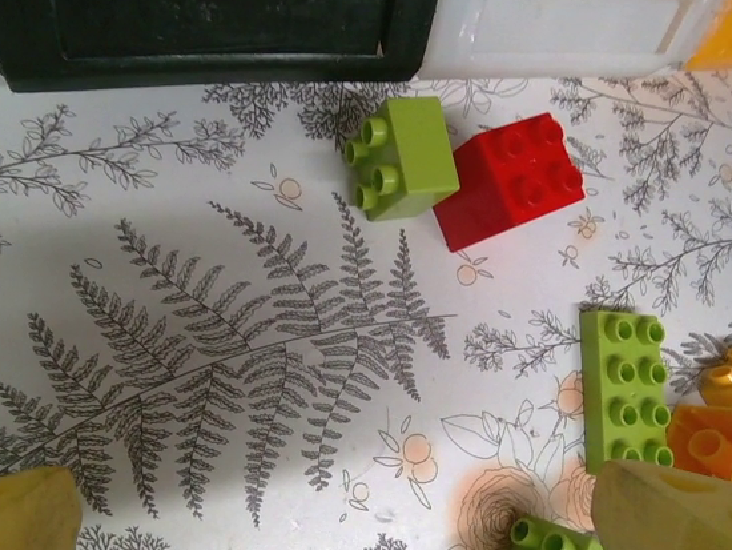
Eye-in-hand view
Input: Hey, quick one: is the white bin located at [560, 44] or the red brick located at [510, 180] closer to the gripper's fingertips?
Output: the red brick
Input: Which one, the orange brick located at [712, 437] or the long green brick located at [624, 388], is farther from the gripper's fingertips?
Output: the orange brick
